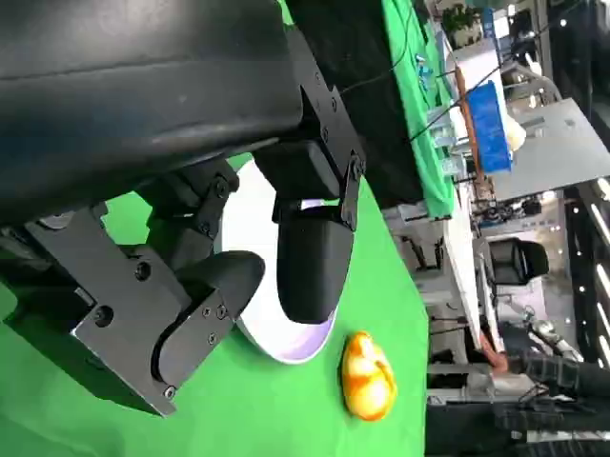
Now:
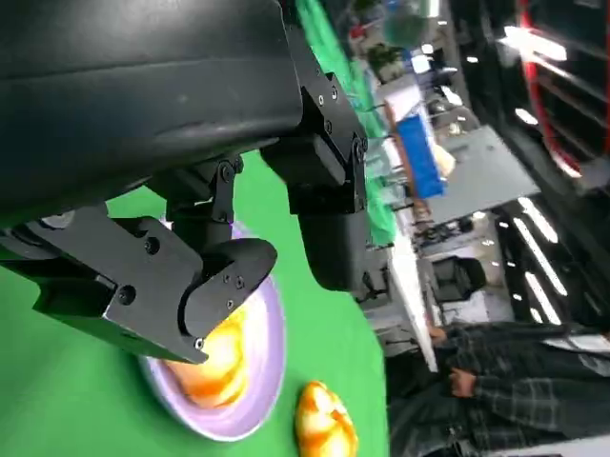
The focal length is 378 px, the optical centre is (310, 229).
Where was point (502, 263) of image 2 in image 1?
[569, 252]
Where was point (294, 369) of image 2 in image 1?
[343, 320]
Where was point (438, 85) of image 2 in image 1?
[519, 51]
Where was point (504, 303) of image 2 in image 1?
[566, 294]
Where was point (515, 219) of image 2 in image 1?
[592, 205]
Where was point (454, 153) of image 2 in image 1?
[527, 127]
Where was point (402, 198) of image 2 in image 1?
[464, 172]
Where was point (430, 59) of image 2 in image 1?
[512, 22]
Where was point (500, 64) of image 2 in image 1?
[599, 28]
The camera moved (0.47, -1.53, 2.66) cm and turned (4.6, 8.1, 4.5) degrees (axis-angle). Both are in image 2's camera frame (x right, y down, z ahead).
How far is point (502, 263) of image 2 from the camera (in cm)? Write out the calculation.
In image 1: (569, 252)
Lens distortion: small
With the camera's turn undone = (569, 252) rotated by (-4.6, -8.1, -4.5) degrees = (500, 263)
Shift in x = 500 - 502 = -2 px, too small to triangulate
Estimated depth ≈ 429.2 cm
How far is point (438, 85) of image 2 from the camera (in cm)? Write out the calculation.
In image 1: (519, 51)
Lens distortion: small
With the camera's turn undone = (519, 51) rotated by (-4.6, -8.1, -4.5) degrees = (437, 84)
Shift in x = 437 - 438 = -1 px, too small to triangulate
Estimated depth ≈ 457.7 cm
